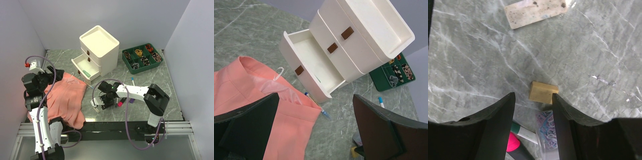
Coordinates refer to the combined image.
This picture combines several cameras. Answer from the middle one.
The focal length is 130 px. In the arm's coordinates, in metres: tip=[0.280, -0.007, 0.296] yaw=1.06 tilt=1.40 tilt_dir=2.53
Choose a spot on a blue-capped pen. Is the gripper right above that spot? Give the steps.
Blue-capped pen: at (324, 113)
Going straight down, the gripper lands at: (269, 127)
Gap right in the image ≈ 0.174 m
Gap up in the image ≈ 0.064 m
Image right, in the arm's axes = (cos(yaw), sin(yaw)) = (cos(1.06), sin(1.06)) = (0.489, 0.872)
Image up, in the arm's axes = (-sin(yaw), cos(yaw)) = (-0.872, 0.489)
Move = gap right · image right + gap up · image up = 0.174 · (0.489, 0.872) + 0.064 · (-0.872, 0.489) = (0.029, 0.183) m
Target = tip + move = (0.280, -0.007) + (0.029, 0.183) = (0.309, 0.176) m
Length of the move = √(0.029² + 0.183²) = 0.185 m
Lined up (within 0.02 m)? 0.185 ≥ 0.02, so no
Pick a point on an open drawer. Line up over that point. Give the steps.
Open drawer: at (314, 66)
Going straight down, the gripper lands at: (269, 127)
Gap right in the image ≈ 0.126 m
Gap up in the image ≈ 0.242 m
Image right, in the arm's axes = (cos(yaw), sin(yaw)) = (cos(1.06), sin(1.06)) = (0.489, 0.872)
Image up, in the arm's axes = (-sin(yaw), cos(yaw)) = (-0.872, 0.489)
Move = gap right · image right + gap up · image up = 0.126 · (0.489, 0.872) + 0.242 · (-0.872, 0.489) = (-0.149, 0.228) m
Target = tip + move = (0.280, -0.007) + (-0.149, 0.228) = (0.131, 0.221) m
Length of the move = √((-0.149)² + 0.228²) = 0.272 m
Lined up before the move (within 0.02 m)? 0.272 ≥ 0.02, so no
